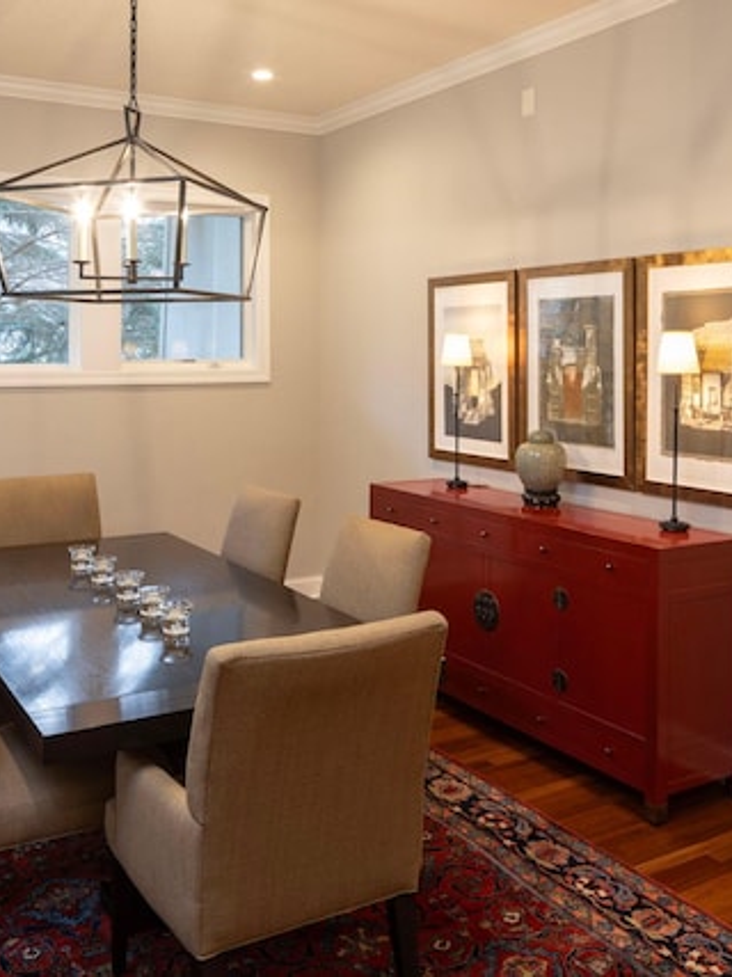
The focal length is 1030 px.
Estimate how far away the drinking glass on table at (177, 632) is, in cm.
266.0
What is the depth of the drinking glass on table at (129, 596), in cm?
309.6
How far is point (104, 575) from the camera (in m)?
3.29
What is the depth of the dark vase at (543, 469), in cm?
406.2
